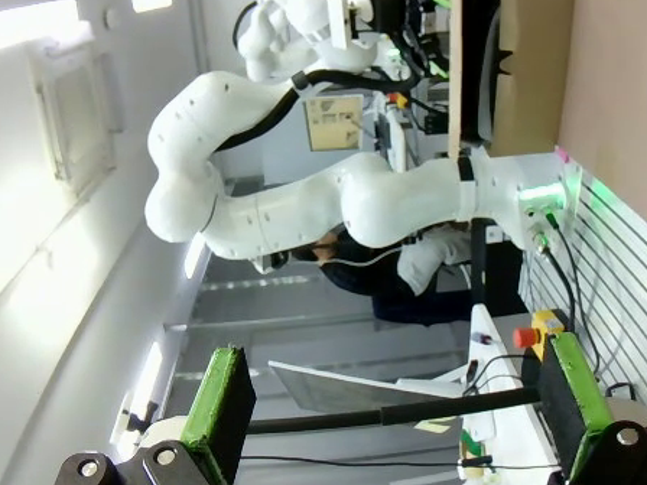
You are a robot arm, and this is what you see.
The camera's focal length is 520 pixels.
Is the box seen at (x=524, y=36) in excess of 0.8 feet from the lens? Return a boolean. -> true
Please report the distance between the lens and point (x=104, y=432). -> 9.5 feet
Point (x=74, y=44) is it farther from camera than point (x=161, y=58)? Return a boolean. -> false
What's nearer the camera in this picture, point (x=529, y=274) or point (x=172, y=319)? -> point (x=529, y=274)
